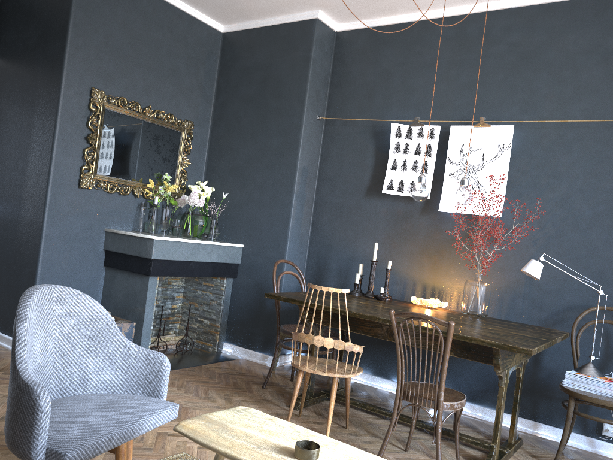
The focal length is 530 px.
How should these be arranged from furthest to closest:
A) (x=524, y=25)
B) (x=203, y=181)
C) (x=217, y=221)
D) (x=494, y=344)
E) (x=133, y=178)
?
(x=203, y=181) → (x=217, y=221) → (x=133, y=178) → (x=524, y=25) → (x=494, y=344)

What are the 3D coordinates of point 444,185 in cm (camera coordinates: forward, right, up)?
(394, 102, 39)

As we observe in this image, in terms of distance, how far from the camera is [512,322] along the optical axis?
11.4 feet

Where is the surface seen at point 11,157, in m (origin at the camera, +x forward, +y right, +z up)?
(4.19, -2.33, 0.64)

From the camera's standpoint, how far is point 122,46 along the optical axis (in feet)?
13.9

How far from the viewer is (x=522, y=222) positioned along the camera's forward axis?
370 centimetres

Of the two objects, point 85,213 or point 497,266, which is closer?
point 497,266

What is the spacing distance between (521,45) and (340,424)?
289 cm

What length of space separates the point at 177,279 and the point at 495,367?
3.08m

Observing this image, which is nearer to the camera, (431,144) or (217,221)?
(431,144)

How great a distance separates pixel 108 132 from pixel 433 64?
2609 mm

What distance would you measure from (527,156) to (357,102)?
4.93 feet

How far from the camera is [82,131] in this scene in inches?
158

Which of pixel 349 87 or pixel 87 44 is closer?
pixel 87 44

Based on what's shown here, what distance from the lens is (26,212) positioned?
400 cm

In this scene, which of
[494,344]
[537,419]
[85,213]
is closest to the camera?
[494,344]

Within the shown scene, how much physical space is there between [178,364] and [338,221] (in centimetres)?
175

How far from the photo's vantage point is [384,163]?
171 inches

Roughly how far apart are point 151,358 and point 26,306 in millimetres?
522

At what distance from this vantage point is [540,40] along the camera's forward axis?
3.72m

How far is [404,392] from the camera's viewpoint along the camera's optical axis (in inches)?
105

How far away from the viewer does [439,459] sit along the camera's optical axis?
2497mm

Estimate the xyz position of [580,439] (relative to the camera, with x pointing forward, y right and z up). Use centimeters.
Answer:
(338, 174, -128)
